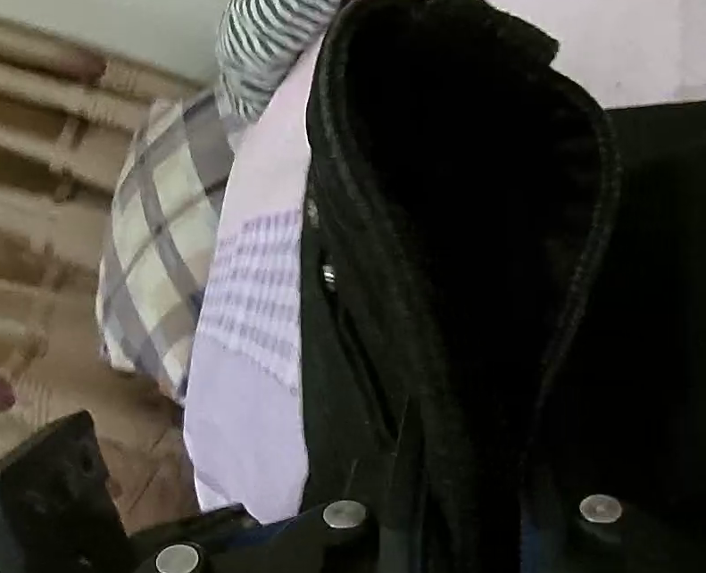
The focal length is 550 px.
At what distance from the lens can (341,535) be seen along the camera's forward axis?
0.079 m

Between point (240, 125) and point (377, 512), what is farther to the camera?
point (240, 125)

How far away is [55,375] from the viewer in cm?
110.9

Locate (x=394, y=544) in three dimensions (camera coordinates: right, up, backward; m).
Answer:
(0.005, -0.039, -0.077)

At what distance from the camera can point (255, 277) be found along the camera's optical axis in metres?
0.520

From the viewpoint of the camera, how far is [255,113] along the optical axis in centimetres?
69.4

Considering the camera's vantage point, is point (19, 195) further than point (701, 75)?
Yes

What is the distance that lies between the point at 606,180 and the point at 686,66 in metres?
0.077

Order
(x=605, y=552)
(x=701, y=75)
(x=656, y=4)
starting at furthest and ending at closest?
1. (x=656, y=4)
2. (x=701, y=75)
3. (x=605, y=552)

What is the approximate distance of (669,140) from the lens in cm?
12.6

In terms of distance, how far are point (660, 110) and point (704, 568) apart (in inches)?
5.06

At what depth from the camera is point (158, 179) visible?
2.881ft

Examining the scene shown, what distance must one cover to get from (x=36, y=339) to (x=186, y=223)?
1.975 ft

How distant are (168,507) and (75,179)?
750mm

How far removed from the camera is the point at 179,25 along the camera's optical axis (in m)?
0.935

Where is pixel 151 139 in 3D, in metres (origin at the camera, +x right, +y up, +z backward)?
(-0.381, 0.260, -0.940)

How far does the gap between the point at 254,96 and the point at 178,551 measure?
0.653 metres

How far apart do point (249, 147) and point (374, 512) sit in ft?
2.219

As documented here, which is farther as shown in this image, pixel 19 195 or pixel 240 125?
pixel 19 195

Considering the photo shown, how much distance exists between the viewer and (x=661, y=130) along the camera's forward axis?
5.14 inches

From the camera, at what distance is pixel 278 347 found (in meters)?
0.410

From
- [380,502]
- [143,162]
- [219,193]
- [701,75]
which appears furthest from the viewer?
[143,162]

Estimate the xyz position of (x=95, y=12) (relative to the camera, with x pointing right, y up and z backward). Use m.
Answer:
(-0.549, 0.529, -0.924)
